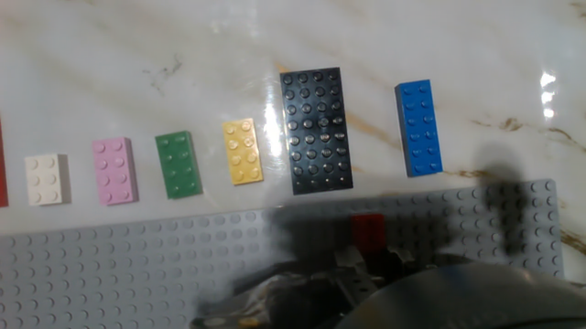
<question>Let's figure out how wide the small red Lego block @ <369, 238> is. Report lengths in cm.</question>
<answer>1.6 centimeters</answer>
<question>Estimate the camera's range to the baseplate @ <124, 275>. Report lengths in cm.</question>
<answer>21.1 centimeters</answer>
